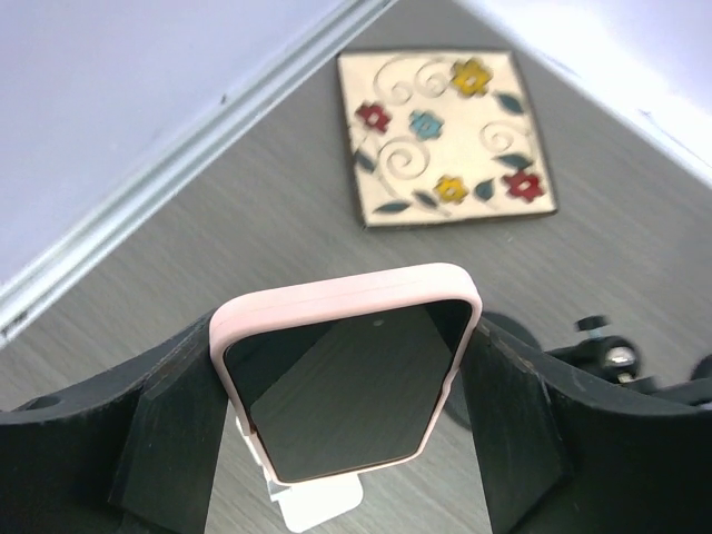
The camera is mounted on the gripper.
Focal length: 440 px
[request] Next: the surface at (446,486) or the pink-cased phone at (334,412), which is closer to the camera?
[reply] pink-cased phone at (334,412)
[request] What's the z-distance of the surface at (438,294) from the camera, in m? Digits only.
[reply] 0.114
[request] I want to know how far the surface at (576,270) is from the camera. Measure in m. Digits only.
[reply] 0.451
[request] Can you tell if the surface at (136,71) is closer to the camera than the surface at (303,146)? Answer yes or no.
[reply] Yes
